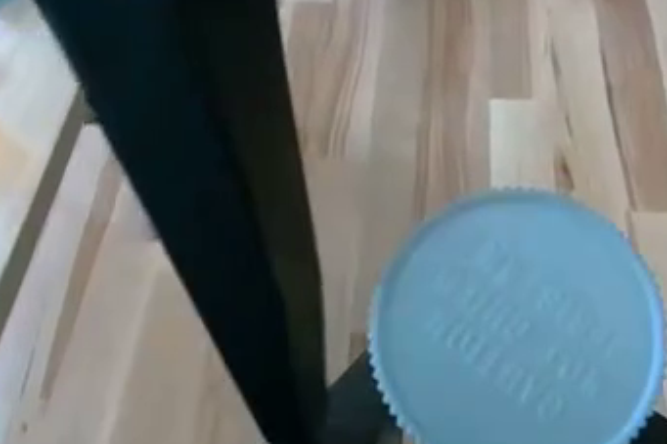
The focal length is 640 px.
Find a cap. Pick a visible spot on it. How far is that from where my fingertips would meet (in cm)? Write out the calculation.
Where the fingertips would meet: pixel (475, 378), depth ~ 11.0 cm
Cap: pixel (515, 310), depth ~ 6.4 cm
Forward = object depth - fingertip depth = 6.4 - 11.0 = -4.6 cm
Right of the fingertips ~ 0.0 cm
Down from the fingertips ~ -1.5 cm
Straight-line distance = sqrt(forward**2 + right**2 + down**2) = sqrt((-4.6)**2 + 0.0**2 + (-1.5)**2) = 4.8 cm
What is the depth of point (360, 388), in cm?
8.6
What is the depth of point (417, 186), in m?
0.444
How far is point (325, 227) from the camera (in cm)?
43.0
